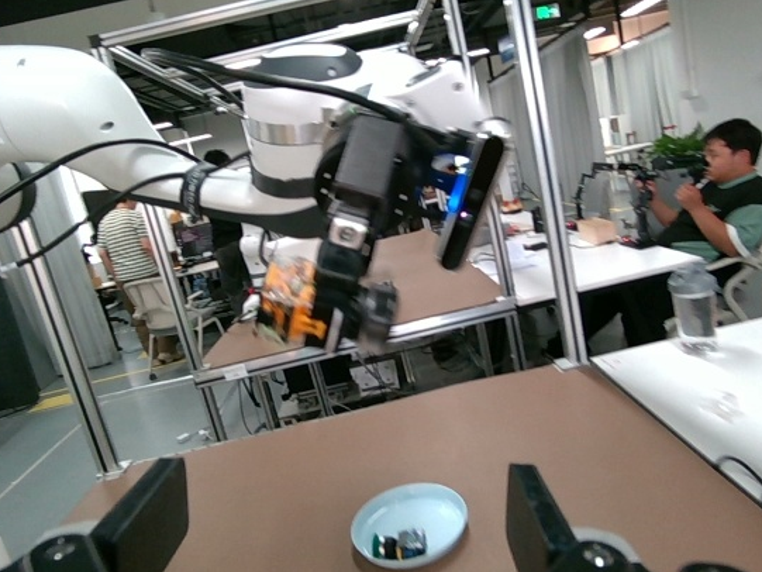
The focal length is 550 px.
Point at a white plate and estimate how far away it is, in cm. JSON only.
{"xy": [427, 506], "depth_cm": 87.4}
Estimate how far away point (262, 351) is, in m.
1.963
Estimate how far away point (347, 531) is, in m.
0.879
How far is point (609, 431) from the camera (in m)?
1.000
